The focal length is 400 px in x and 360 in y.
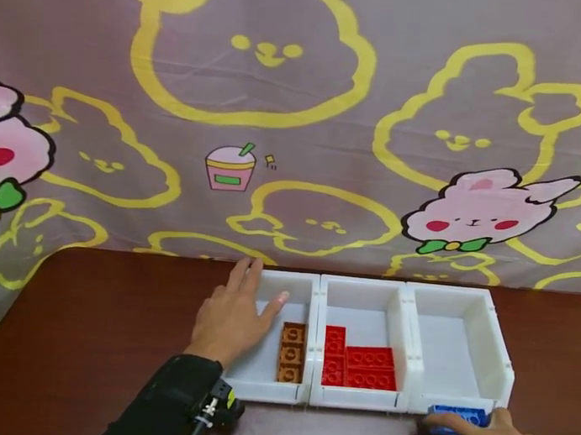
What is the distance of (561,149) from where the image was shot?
0.397 metres

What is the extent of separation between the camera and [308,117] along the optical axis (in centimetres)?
39.8

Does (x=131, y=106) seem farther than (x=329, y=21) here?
Yes

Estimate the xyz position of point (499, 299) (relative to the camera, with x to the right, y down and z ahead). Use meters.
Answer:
(0.366, 0.158, 0.668)

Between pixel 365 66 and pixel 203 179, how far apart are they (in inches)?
9.16

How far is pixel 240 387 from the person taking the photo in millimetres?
487

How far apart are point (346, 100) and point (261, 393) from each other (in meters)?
0.380

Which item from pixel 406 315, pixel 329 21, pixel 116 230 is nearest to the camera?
pixel 329 21

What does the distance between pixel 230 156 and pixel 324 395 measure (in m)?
0.327

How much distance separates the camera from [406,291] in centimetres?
54.1

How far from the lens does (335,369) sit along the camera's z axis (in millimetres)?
509

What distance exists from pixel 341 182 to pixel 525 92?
0.206m

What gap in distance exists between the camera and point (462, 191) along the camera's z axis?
1.501 feet

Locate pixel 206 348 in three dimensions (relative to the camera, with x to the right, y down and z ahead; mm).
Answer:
(-88, 154, 422)

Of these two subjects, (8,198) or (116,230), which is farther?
(116,230)

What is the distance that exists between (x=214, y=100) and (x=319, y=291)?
29.4cm

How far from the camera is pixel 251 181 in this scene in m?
0.484

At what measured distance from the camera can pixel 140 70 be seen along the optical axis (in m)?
0.366

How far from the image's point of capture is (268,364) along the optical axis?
52.2cm

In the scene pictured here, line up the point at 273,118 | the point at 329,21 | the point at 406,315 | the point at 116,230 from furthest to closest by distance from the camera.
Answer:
the point at 116,230 > the point at 406,315 > the point at 273,118 > the point at 329,21

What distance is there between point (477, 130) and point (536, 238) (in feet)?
0.816

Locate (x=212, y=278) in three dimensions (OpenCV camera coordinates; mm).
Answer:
(-142, 125, 738)

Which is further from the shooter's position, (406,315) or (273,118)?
(406,315)
